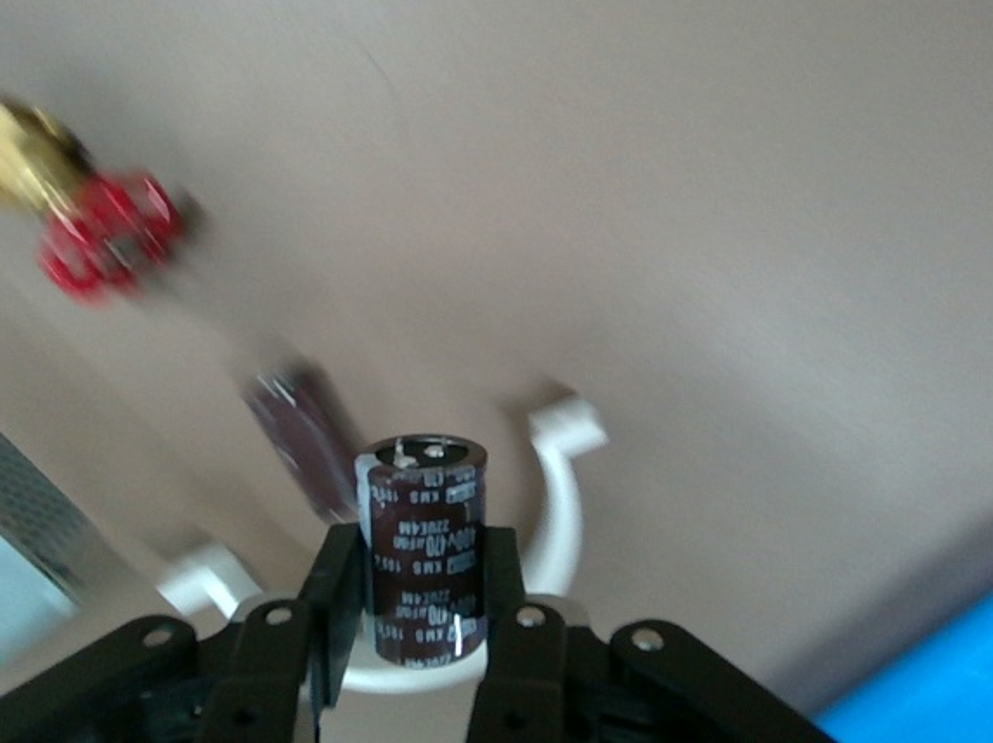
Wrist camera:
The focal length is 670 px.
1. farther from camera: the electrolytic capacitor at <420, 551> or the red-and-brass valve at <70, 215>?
The red-and-brass valve, by depth.
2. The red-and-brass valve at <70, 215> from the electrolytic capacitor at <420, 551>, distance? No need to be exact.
approx 0.17 m
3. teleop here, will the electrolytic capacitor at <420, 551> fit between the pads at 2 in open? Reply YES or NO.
YES
